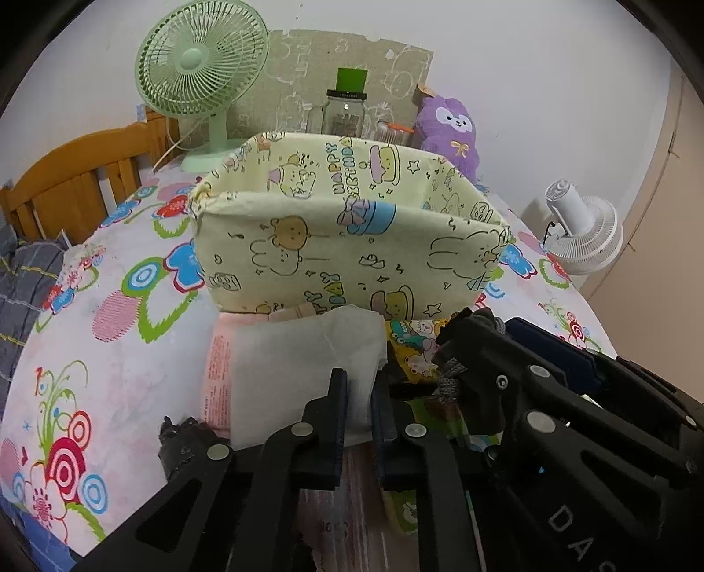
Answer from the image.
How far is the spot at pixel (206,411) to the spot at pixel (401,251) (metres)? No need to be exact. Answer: Approximately 0.15 metres
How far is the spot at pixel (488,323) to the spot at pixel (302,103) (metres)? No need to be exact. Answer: Approximately 0.60 metres
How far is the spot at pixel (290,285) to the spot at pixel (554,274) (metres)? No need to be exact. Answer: Approximately 0.37 metres
